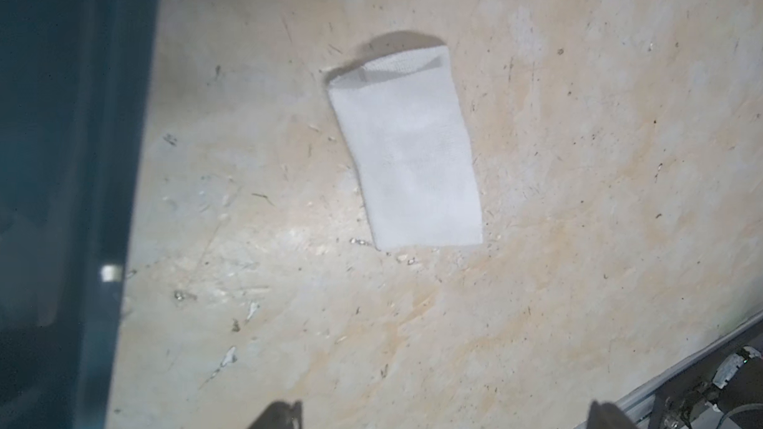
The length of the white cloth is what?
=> 8.3cm.
